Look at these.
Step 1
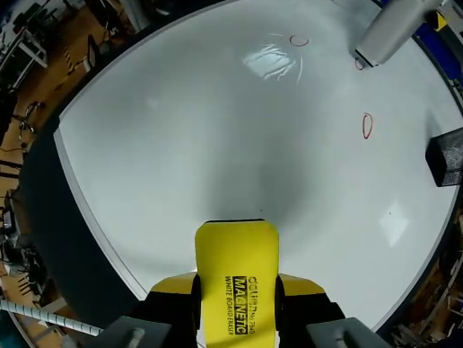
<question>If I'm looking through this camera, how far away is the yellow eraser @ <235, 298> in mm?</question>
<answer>86</answer>
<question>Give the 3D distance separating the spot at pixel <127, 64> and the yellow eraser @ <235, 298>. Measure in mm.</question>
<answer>309</answer>
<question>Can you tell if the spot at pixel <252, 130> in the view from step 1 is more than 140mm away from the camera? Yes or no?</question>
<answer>yes</answer>
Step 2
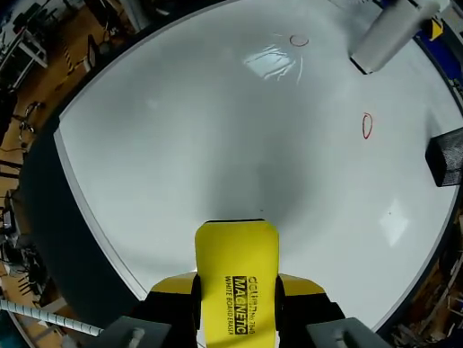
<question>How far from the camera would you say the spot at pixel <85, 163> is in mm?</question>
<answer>193</answer>
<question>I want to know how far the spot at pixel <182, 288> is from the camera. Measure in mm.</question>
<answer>78</answer>
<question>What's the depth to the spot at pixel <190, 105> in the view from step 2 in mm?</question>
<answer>200</answer>
